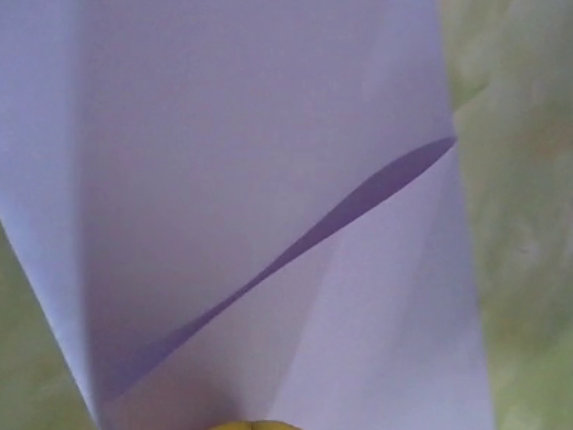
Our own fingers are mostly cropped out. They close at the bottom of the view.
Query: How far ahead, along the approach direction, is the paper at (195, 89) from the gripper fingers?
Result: 18 millimetres
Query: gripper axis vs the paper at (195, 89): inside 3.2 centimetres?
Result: No
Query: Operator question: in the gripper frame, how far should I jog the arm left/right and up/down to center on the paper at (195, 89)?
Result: Left by 10 millimetres, then up by 50 millimetres
